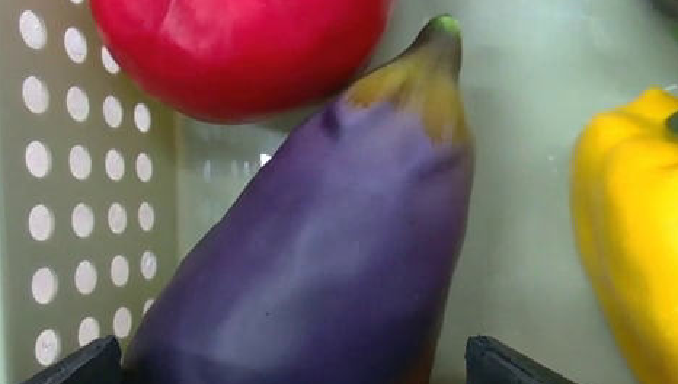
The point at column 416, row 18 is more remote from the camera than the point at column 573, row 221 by 1.0 inches.
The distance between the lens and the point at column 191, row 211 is 8.1 inches.
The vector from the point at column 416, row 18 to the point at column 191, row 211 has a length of 3.6 inches.
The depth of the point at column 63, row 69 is 6.0 inches.
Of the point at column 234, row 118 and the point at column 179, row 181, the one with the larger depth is the point at column 179, row 181.
